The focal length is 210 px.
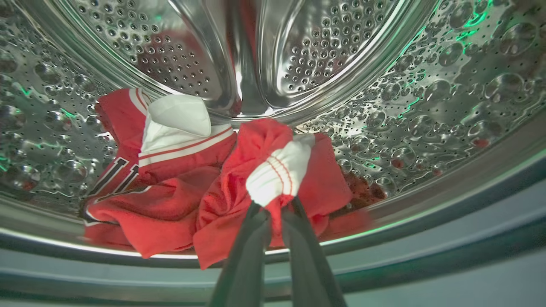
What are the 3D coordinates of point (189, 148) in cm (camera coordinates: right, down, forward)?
(-10.5, -1.9, 26.1)

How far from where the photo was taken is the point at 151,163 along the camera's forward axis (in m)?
0.25

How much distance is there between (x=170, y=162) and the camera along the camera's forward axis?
25.3 cm

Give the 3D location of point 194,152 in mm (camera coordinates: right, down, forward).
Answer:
(-98, -13, 262)

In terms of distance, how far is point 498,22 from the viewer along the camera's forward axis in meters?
0.18

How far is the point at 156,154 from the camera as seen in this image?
0.25 m

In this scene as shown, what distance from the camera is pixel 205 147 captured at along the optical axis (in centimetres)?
26.7

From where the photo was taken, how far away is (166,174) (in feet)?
0.81

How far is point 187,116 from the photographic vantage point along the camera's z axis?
275 millimetres

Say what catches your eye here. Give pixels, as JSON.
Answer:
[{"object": "perforated steel drum", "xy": [427, 106]}]

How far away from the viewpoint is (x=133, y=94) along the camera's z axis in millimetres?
282
